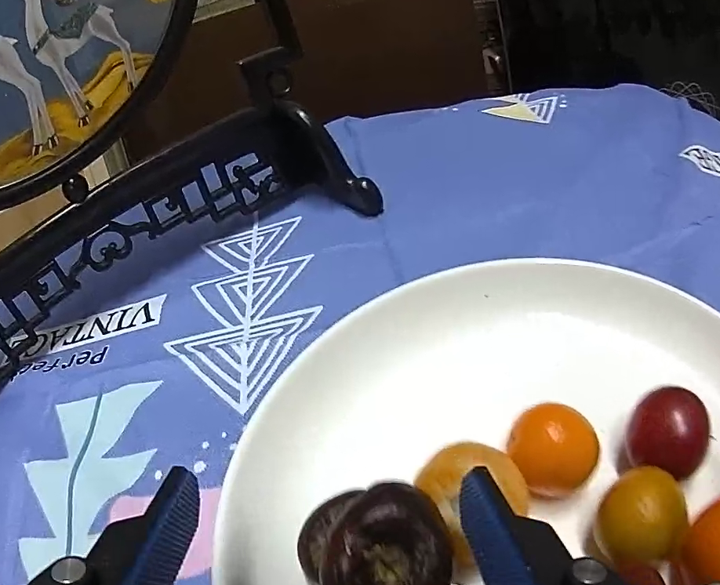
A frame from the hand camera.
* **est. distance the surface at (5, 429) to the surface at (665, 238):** 19 inches.
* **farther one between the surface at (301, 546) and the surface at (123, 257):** The surface at (123, 257).
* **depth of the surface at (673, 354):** 8 inches.
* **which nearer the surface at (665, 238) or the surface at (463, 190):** The surface at (665, 238).
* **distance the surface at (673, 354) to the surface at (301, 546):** 8 inches.
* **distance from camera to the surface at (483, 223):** 13 inches.
